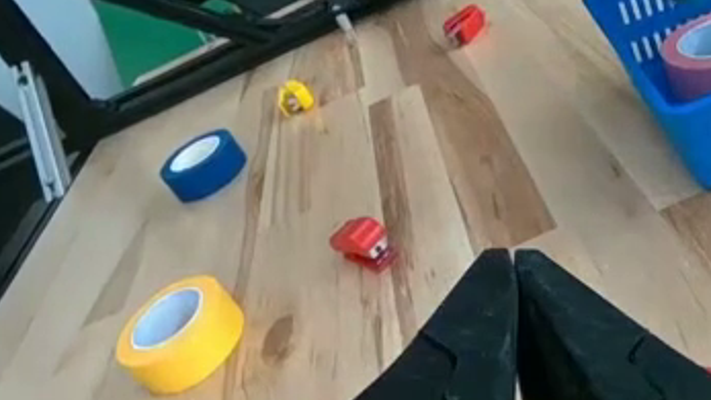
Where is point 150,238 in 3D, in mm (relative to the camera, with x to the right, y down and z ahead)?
(-151, 28, 527)

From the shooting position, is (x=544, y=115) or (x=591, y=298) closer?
(x=591, y=298)

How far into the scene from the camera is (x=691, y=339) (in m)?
0.234

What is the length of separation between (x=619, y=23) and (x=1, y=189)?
759 millimetres

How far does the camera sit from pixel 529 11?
0.533 metres

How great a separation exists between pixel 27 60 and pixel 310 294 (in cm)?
50.9

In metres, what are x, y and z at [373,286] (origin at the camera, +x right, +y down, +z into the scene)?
(0.011, 0.045, 0.353)

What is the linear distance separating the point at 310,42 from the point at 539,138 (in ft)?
1.355

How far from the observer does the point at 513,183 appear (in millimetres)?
361

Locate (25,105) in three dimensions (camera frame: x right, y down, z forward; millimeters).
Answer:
(-328, -96, 712)

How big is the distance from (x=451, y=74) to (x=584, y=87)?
0.128 m

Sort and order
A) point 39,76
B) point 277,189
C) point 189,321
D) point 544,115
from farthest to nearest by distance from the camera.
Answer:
point 39,76, point 277,189, point 544,115, point 189,321

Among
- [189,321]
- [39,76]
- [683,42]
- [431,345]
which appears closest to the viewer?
[431,345]

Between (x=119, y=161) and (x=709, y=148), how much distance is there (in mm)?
586

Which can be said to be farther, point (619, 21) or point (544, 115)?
point (544, 115)

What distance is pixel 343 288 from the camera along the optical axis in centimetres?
36.4

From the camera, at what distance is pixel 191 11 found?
2.482 feet

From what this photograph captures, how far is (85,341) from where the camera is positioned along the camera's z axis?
450mm

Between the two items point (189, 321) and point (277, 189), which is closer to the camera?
point (189, 321)

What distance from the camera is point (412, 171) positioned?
0.423 meters

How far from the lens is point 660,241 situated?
10.92 inches

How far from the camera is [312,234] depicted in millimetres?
420

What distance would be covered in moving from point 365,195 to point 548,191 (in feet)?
0.417
